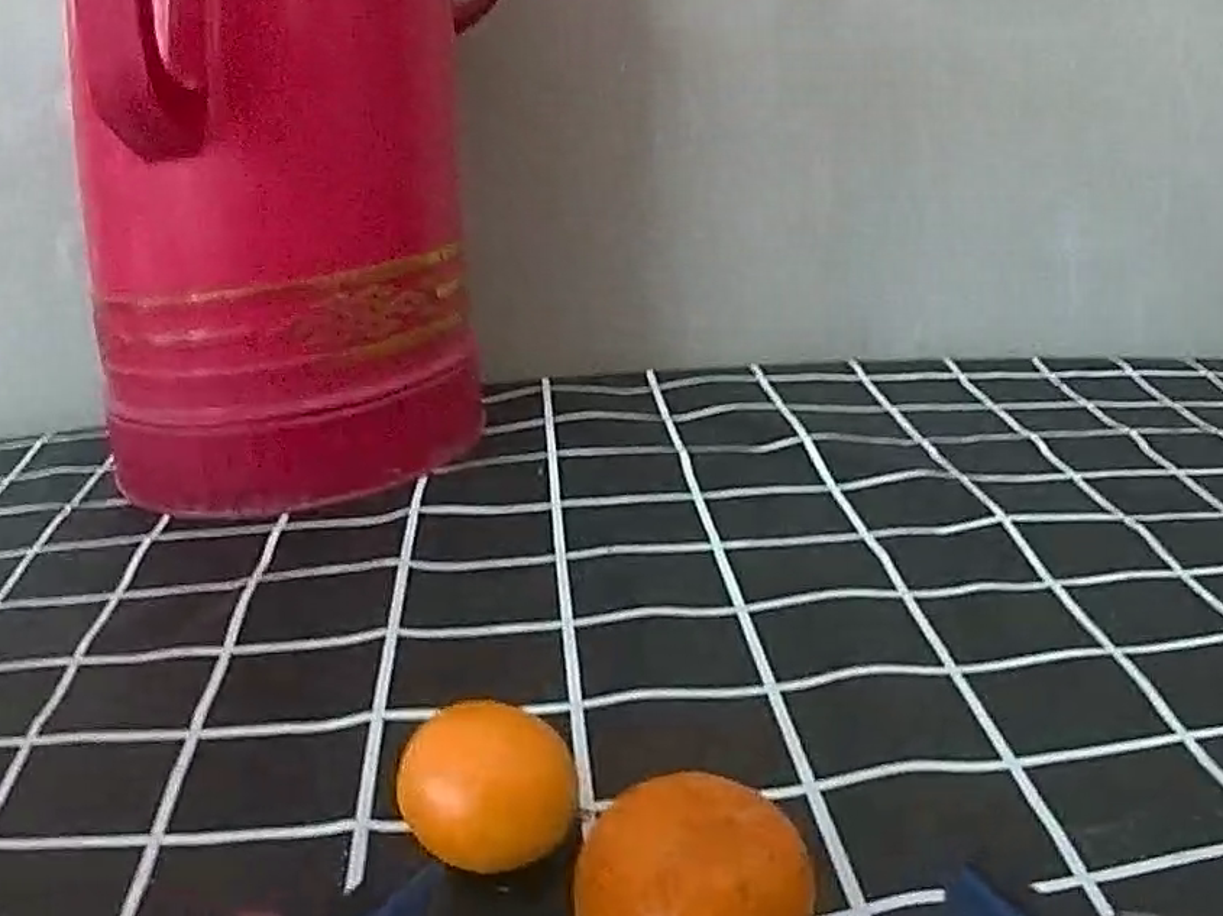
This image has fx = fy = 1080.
Q: Claim one: the smaller orange at (485,786) sits left of the larger orange at (695,877). Claim two: the smaller orange at (485,786) sits right of the larger orange at (695,877). Which claim is false, the second claim or the first claim?
A: The second claim
Q: Which way, right or left, would the smaller orange at (485,786) travel in the picture if someone kicked it straight at the larger orange at (695,877)?
A: Right
